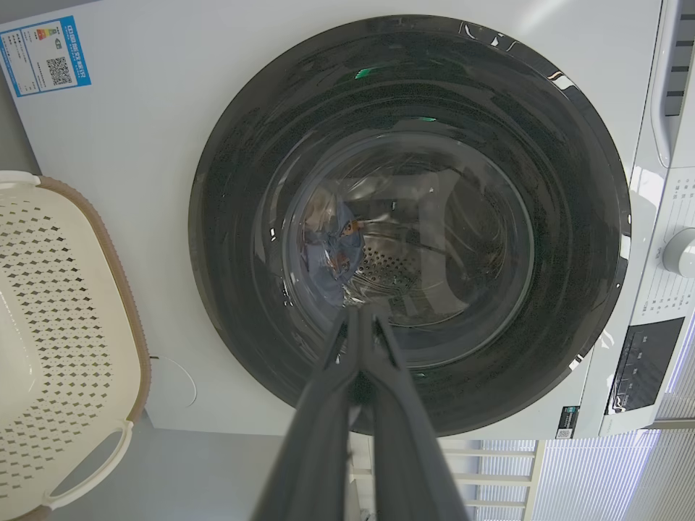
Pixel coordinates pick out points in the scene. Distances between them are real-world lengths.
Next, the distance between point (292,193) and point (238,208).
2.3in.
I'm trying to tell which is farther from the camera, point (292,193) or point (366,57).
Point (292,193).
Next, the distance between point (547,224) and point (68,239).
19.3in.
